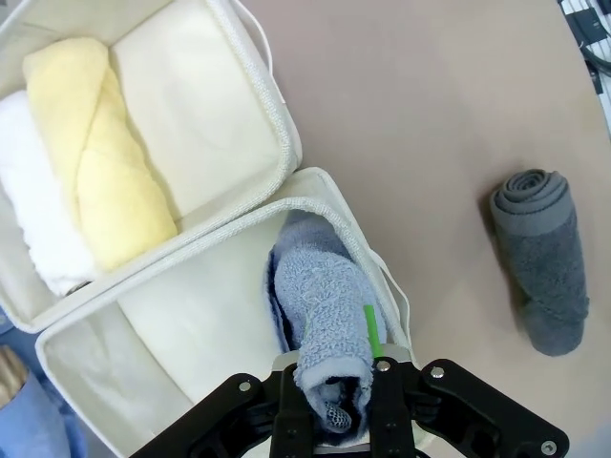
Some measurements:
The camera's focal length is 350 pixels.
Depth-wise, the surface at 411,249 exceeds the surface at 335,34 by 46 mm.
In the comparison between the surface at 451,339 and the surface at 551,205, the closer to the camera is the surface at 551,205.
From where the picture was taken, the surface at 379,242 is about 325 mm away.
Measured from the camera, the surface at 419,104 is 292 mm away.
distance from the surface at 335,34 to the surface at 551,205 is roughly 240 mm
